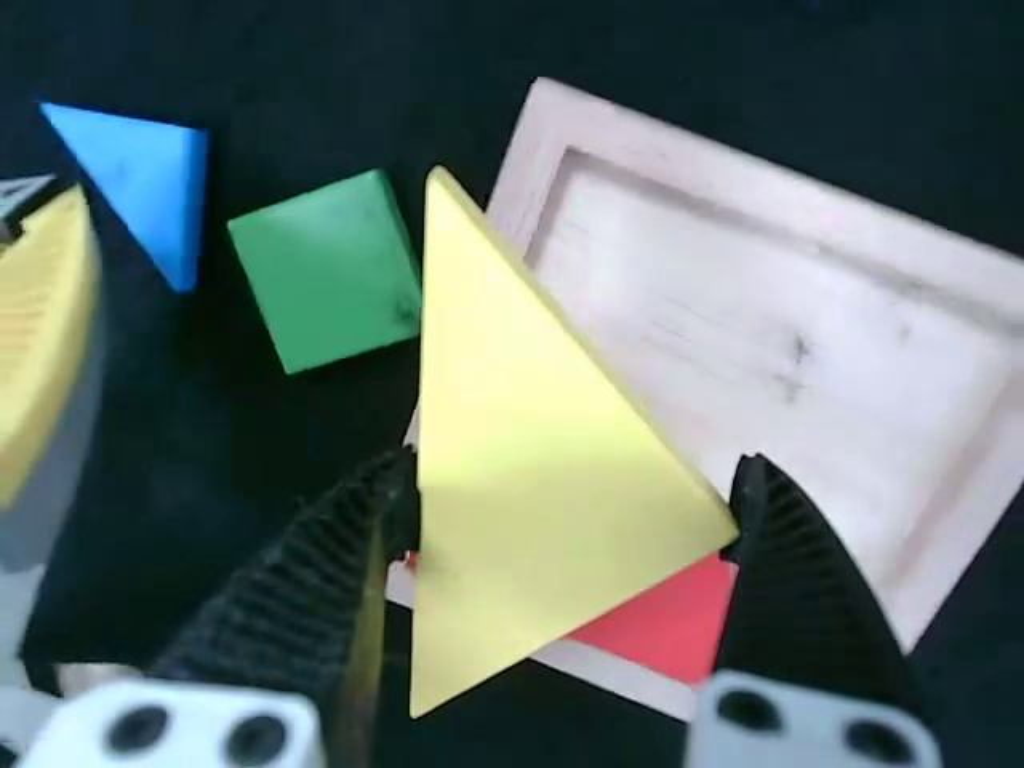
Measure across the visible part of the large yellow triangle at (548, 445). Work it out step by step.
True size: about 4.1 cm
Opposite edges: (418, 442), (674, 448)
Apparent size = sqrt((674 - 418)^2 + (448 - 442)^2) = 256 px
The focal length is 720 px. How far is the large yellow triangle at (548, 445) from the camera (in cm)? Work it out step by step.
Distance from the camera = focal length * true size / apparent size = 720 * 4.1 / 256 = 11.5 cm
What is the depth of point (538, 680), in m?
0.18
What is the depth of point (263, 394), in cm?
17.0
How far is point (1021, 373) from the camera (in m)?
0.14
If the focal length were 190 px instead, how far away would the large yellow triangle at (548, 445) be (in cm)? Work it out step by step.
Distance from the camera = focal length * true size / apparent size = 190 * 4.1 / 256 = 3.0 cm
